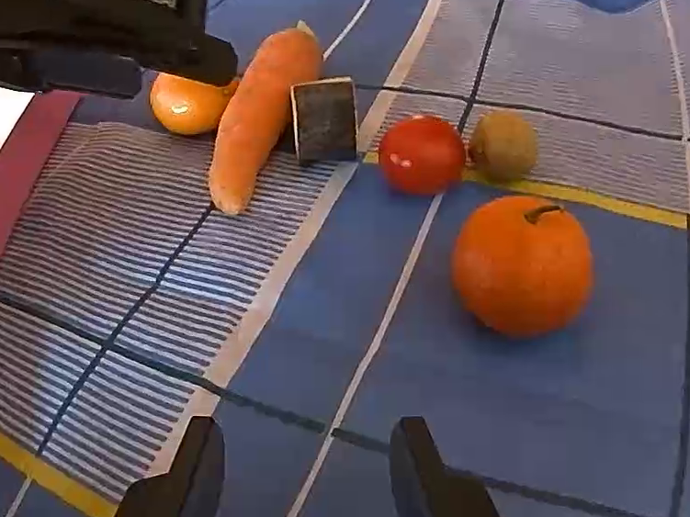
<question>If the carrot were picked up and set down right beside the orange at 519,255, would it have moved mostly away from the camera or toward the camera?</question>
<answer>toward the camera</answer>
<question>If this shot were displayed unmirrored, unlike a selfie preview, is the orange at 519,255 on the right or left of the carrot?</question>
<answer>right</answer>
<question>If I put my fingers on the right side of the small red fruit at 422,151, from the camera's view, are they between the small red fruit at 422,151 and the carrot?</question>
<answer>no</answer>
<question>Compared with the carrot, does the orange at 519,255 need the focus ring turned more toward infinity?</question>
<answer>no</answer>
